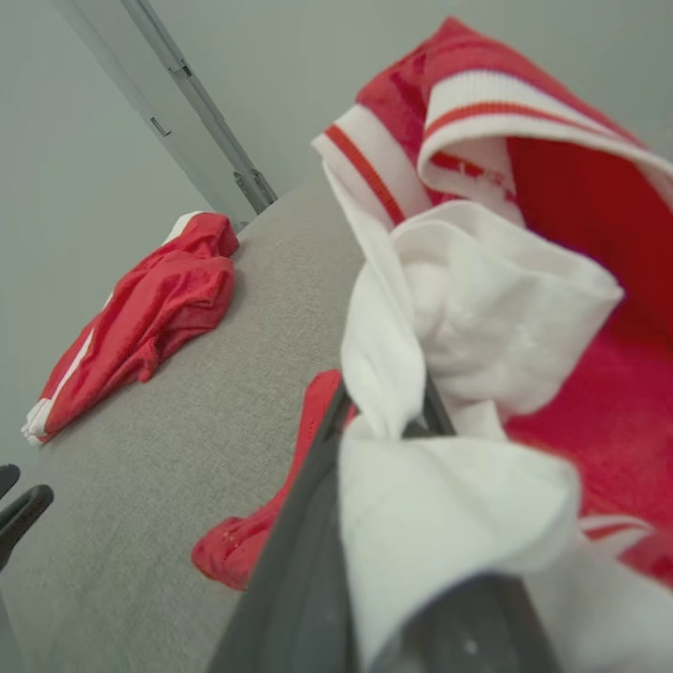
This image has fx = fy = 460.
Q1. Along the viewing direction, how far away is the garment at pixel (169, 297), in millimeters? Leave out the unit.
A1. 350

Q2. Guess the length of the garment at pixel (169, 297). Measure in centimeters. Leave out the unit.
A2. 25.5

